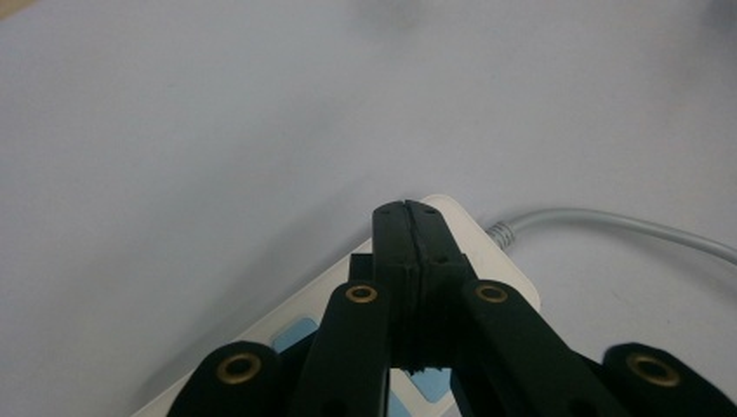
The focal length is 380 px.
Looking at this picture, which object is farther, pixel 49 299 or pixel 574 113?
pixel 574 113

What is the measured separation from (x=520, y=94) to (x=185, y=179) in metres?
0.206

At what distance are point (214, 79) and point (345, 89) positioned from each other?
0.077 m

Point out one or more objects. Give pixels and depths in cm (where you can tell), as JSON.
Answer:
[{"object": "strip", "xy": [496, 256], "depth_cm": 16.5}, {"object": "cable", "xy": [628, 223]}]

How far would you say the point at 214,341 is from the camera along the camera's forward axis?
6.64 inches

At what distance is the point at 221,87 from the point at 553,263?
0.210 m

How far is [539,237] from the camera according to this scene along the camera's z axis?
0.202 meters

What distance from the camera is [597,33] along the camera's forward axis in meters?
0.267

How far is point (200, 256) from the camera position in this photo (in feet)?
0.597

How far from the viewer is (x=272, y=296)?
0.584 ft

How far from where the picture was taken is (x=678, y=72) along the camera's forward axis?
261mm

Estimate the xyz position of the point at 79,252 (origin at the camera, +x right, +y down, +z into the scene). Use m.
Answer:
(-0.137, 0.021, 0.177)

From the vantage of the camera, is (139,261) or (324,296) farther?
(139,261)

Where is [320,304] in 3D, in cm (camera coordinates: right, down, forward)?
(-1.8, 3.9, 14.9)

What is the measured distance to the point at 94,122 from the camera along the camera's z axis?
0.203m

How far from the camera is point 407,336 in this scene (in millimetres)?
80

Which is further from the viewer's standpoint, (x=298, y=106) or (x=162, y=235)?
(x=298, y=106)

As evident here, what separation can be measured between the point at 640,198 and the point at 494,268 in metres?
0.122
